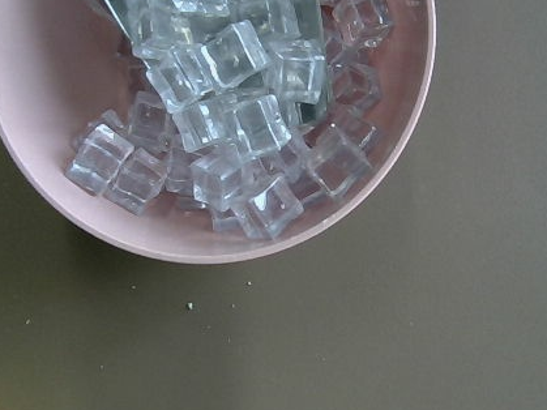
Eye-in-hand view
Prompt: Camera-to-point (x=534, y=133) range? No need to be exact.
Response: Roughly 347 millimetres from the viewpoint.

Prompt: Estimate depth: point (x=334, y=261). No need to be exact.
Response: Roughly 353 millimetres.

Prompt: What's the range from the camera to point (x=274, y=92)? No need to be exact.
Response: The camera is 268 millimetres from point (x=274, y=92).

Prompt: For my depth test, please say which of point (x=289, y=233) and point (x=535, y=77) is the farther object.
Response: Point (x=535, y=77) is farther.

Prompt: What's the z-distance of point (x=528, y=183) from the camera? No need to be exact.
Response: 346 millimetres or so.

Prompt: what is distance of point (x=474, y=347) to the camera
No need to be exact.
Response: It's about 347 millimetres away.

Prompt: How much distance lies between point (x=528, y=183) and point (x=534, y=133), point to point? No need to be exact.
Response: That's roughly 29 millimetres.

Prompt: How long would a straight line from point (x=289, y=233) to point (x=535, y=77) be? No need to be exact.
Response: roughly 186 millimetres

